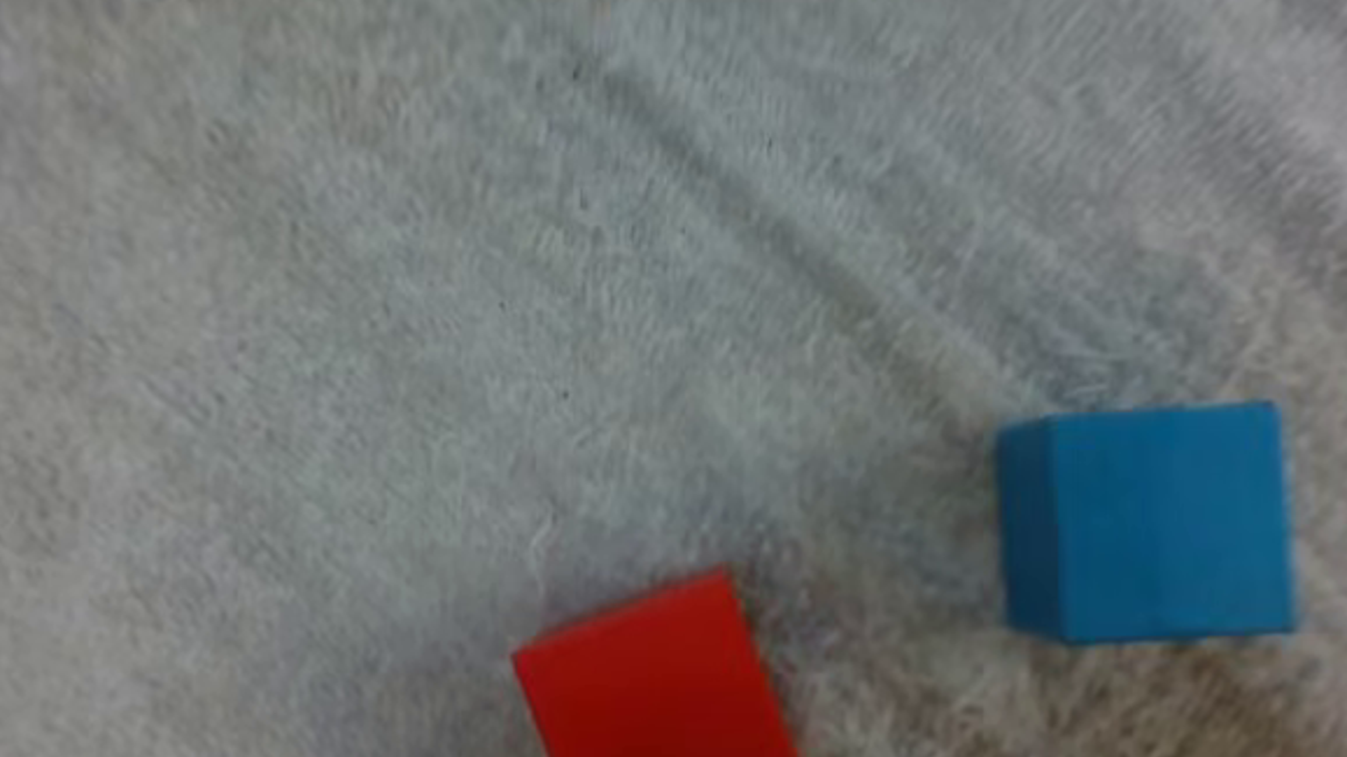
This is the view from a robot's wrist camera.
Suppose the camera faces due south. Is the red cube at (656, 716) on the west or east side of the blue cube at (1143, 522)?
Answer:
East.
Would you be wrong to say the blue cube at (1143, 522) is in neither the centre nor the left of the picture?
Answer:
No.
